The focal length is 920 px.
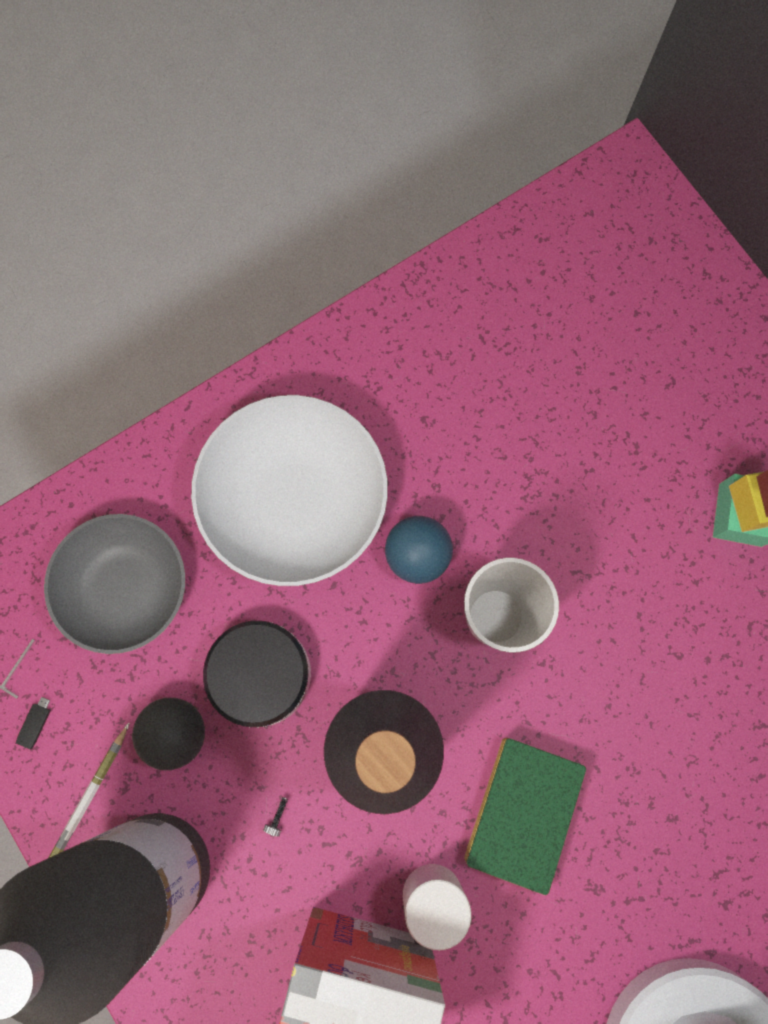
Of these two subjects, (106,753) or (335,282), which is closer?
(106,753)

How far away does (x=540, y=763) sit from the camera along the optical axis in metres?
0.732

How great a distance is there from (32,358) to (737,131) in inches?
48.04

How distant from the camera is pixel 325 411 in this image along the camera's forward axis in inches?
30.68

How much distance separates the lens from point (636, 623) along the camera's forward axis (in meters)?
0.783

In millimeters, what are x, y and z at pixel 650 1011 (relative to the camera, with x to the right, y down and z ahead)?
(199, 373, 688)

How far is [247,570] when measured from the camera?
29.53 inches

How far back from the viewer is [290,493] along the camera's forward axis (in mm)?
800

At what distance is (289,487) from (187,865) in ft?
1.029

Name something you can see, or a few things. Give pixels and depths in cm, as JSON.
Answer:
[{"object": "bottle", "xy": [95, 917], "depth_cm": 49.4}, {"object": "ball", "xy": [168, 733], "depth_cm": 70.7}]

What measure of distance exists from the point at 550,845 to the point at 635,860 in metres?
0.079

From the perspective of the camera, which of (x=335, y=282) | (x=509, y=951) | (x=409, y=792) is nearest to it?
(x=409, y=792)

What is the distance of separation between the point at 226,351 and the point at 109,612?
2.943 feet

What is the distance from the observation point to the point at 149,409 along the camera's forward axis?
5.165ft

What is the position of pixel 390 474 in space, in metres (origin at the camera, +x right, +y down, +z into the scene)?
(0.006, -0.033, 0.809)

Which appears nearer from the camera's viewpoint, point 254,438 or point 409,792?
point 409,792

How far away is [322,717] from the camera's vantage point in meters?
0.765

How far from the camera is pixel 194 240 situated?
1.640 metres
